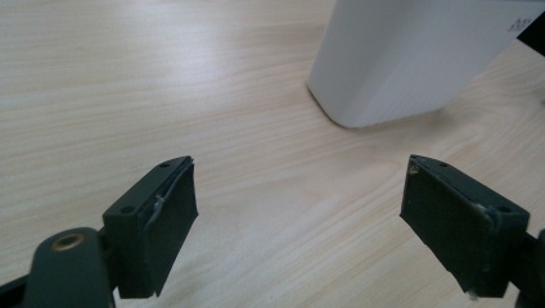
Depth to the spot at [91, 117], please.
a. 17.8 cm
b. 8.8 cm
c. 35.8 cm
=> a.
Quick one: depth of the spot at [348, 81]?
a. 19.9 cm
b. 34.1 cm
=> a.
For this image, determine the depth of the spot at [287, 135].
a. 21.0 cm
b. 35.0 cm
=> a.
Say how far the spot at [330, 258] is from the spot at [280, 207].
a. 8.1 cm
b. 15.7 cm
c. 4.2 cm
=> c.
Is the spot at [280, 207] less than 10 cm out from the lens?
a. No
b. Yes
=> a.
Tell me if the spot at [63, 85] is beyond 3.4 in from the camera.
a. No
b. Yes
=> b.
